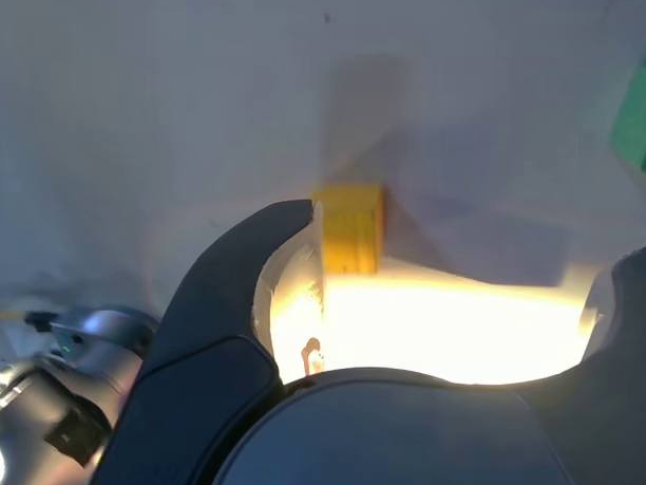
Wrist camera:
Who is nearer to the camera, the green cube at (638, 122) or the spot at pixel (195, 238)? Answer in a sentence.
The green cube at (638, 122) and the spot at pixel (195, 238) differ in depth, and the closer of them is the green cube at (638, 122).
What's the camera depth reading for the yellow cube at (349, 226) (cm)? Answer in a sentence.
In this image, the depth of the yellow cube at (349, 226) is roughly 23.3 cm.
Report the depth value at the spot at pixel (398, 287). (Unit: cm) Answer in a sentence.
Looking through the camera, the spot at pixel (398, 287) is about 29.0 cm away.
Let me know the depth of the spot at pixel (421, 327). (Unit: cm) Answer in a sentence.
The estimated depth of the spot at pixel (421, 327) from the camera is 30.2 cm.
